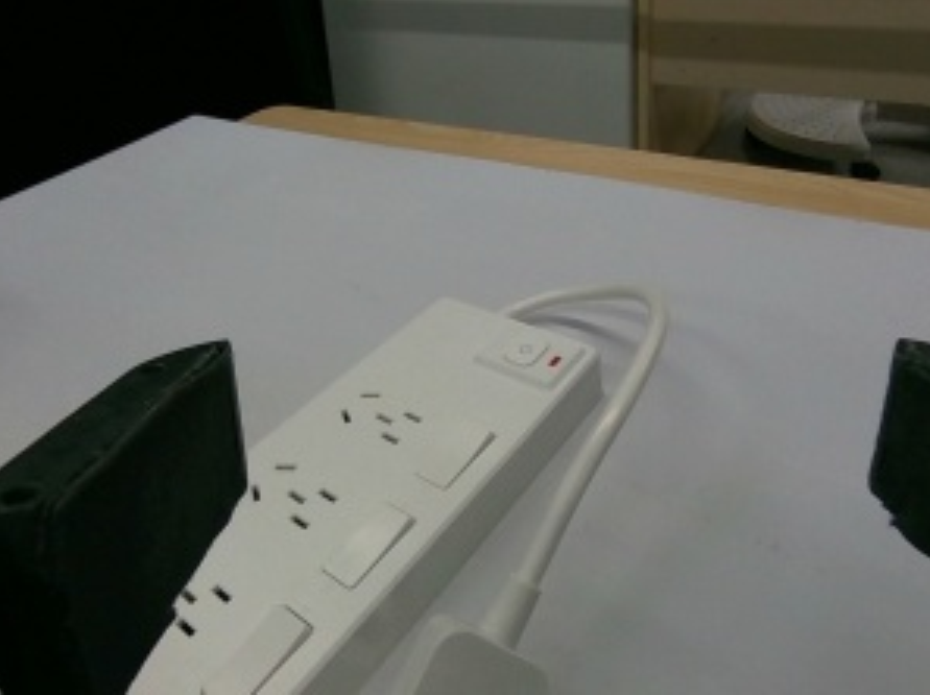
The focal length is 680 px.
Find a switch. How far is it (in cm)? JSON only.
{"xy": [374, 536], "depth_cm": 21.2}
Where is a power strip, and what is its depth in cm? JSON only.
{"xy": [392, 468], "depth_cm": 23.5}
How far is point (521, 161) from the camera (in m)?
0.532
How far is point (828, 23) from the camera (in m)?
1.234
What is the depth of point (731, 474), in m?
0.248
